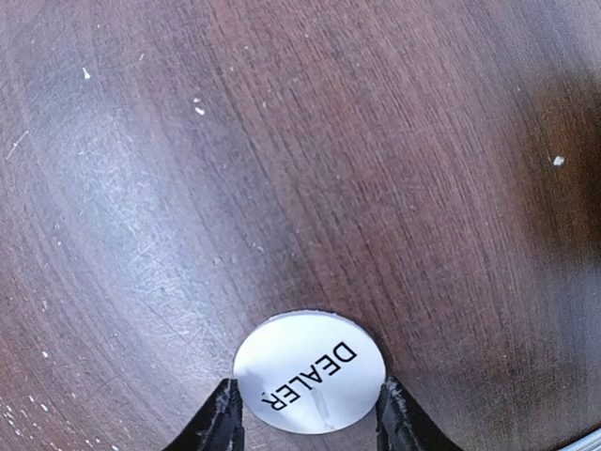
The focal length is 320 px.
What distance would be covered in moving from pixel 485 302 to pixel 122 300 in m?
0.12

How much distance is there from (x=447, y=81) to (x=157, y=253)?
0.10m

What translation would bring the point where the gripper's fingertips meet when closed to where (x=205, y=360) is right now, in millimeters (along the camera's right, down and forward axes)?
(-34, -10, 3)

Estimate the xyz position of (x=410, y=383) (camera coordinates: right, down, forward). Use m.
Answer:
(0.035, 0.053, 0.093)

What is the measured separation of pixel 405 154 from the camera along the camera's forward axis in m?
0.08

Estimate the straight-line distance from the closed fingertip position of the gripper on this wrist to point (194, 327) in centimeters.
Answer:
4.2

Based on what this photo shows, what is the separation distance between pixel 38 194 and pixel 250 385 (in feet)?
0.34

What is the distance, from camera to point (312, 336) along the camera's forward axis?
85 mm

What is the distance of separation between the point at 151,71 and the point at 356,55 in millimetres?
61

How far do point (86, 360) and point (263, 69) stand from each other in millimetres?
124

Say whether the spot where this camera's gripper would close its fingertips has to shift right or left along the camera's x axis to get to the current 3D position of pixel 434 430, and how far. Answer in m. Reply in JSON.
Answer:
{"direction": "right", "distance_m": 0.028}

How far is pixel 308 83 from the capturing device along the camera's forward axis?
0.266 ft

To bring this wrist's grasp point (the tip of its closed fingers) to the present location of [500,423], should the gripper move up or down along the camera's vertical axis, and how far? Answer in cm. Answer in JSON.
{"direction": "down", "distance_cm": 2.7}

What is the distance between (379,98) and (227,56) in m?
0.04

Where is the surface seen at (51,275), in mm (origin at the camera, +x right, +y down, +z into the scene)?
(-97, 20, 94)

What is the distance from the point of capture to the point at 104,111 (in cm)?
8.4

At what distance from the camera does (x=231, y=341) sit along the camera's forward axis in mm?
93

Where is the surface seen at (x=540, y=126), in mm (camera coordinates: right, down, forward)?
(75, -31, 79)

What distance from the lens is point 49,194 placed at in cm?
8.9

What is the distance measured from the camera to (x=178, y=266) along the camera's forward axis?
90mm

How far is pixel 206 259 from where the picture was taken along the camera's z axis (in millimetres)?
89

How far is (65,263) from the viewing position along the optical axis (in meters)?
0.09
